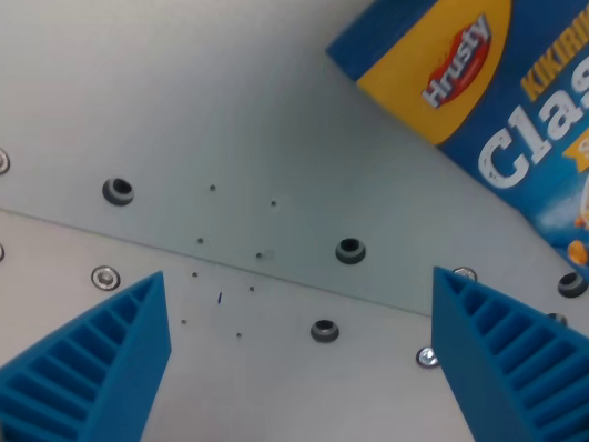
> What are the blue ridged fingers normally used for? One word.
Gripping
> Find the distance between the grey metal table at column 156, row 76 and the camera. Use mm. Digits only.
357
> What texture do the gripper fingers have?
The blue gripper fingers have parallel ridges.
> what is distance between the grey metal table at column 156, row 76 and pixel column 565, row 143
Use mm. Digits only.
209
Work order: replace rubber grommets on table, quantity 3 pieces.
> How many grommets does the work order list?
The work order lists 3 pieces.
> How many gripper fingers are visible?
Two fingers
